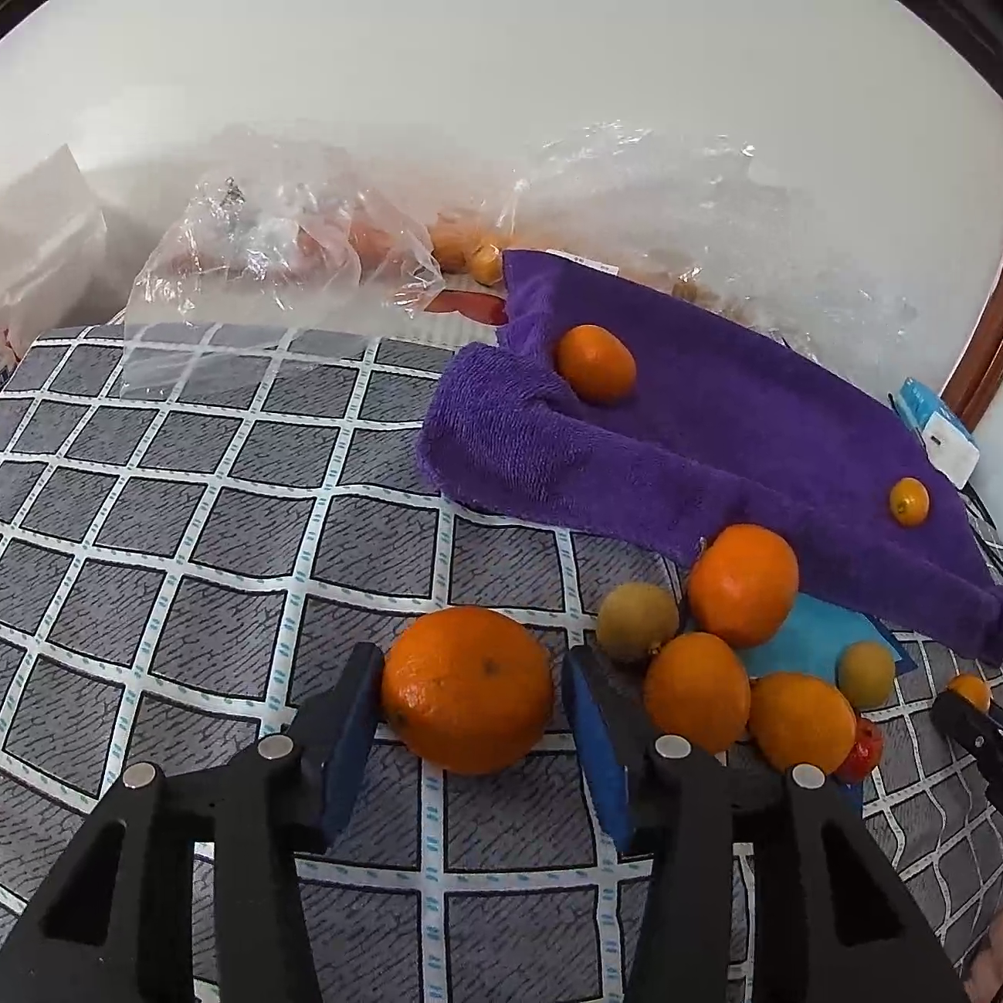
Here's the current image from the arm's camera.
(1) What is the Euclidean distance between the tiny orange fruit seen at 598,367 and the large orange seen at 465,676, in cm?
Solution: 16.0 centimetres
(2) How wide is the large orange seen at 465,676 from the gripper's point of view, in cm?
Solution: Just about 3.8 centimetres.
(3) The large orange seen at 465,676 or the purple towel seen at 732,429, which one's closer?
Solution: The large orange.
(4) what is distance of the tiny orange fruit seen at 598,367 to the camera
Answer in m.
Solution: It's about 0.200 metres away.
